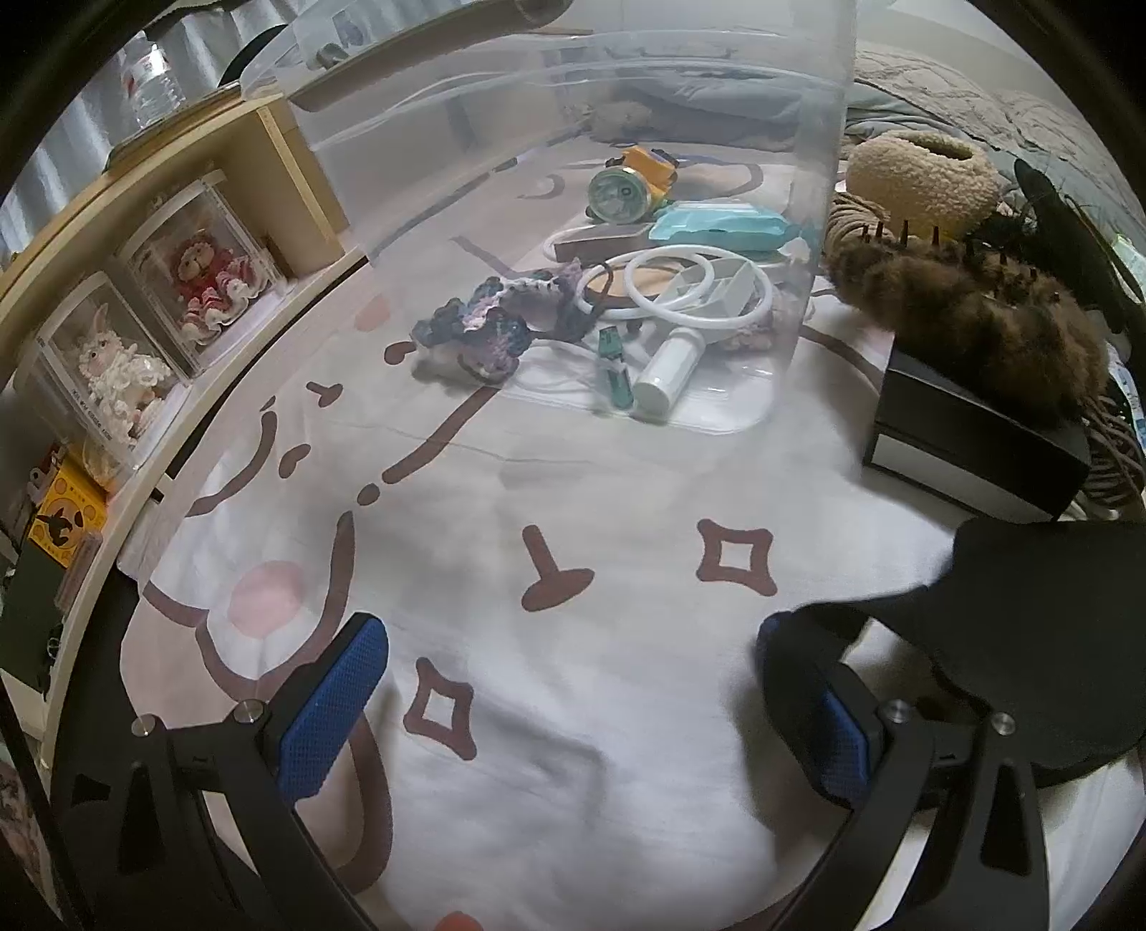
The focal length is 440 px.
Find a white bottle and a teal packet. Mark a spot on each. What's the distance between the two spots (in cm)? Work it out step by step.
White bottle: pixel (666, 373), depth ≈ 18.9 cm
Teal packet: pixel (723, 223), depth ≈ 24.0 cm
Offset across the image ≈ 13.9 cm
Depth offset = 24.0 − 18.9 = 5.1 cm
Straight-line distance = √(offset across the image² + depth offset²) = √(13.9² + 5.1²) = 14.8 cm
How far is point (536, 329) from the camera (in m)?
0.227
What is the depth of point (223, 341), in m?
0.391
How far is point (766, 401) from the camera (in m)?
0.187
